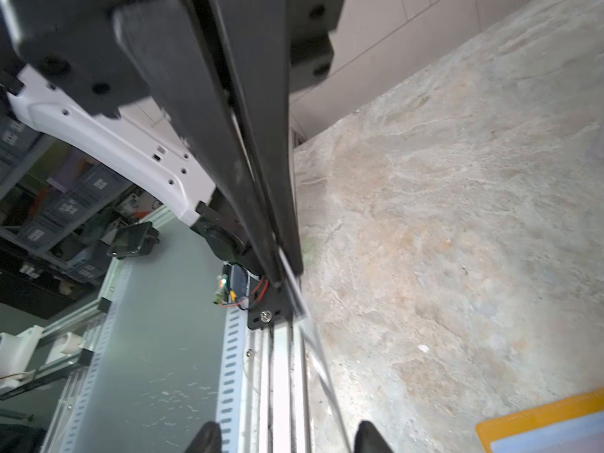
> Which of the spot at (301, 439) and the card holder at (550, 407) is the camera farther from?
The spot at (301, 439)
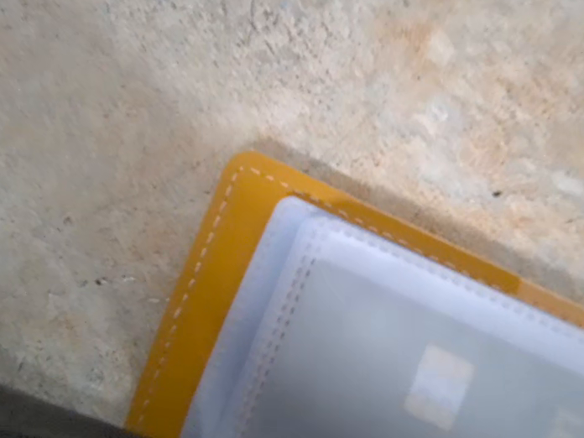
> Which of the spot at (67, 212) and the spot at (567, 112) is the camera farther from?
The spot at (67, 212)
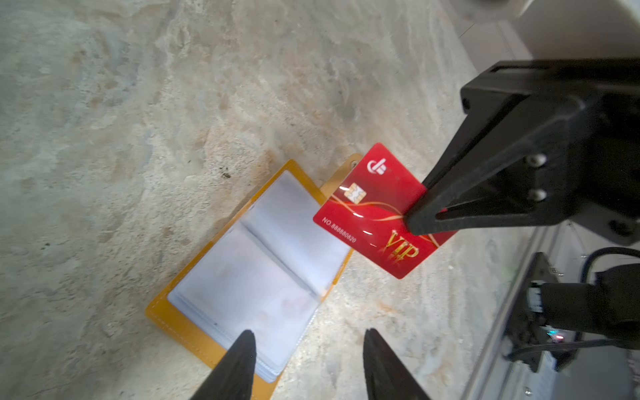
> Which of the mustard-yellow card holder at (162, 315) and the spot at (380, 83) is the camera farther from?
The spot at (380, 83)
